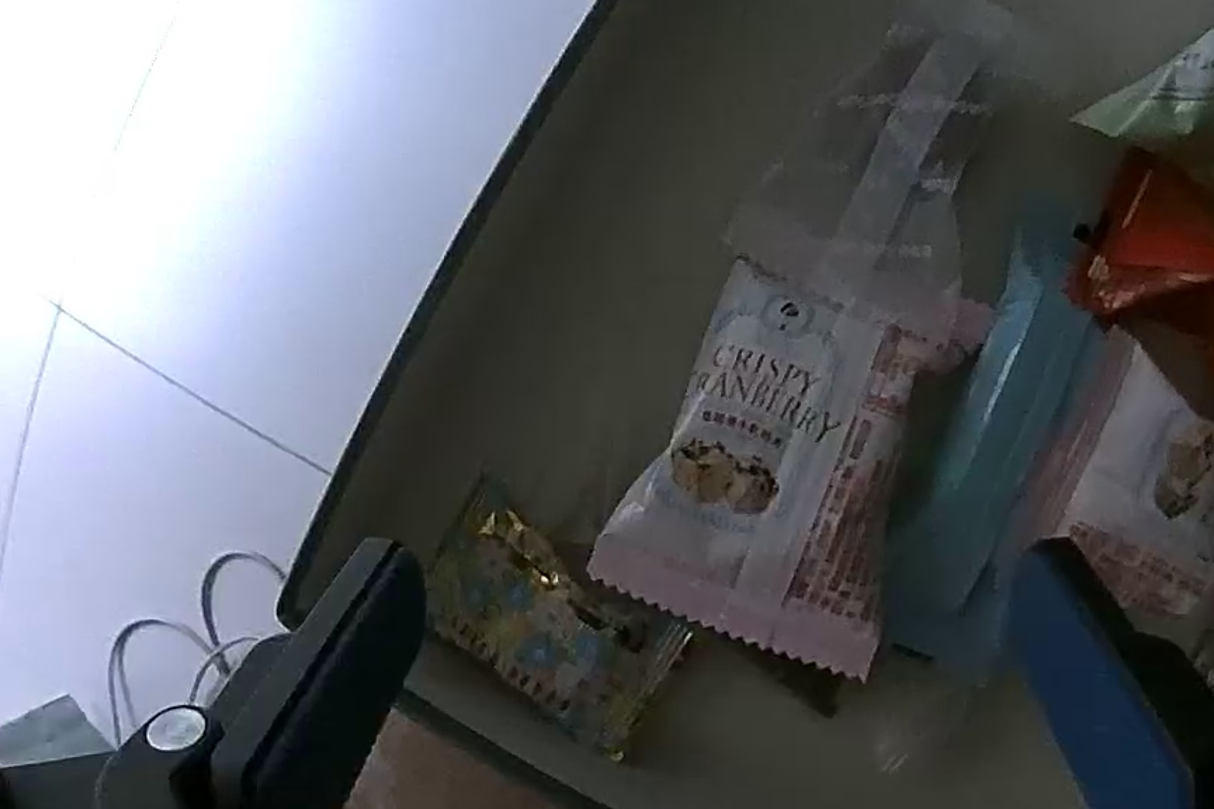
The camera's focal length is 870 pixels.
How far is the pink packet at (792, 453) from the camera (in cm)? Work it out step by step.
Actual size ≈ 7.2 cm
Opposite edges: (721, 632), (851, 309)
Size in pixels = sqrt((851 - 721)^2 + (632 - 309)^2) = 348 px
Depth = focal length * actual size / size in pixels = 870 * 7.2 / 348 = 18.0 cm
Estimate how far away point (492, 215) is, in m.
0.162
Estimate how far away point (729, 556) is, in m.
0.164
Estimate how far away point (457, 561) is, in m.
0.183
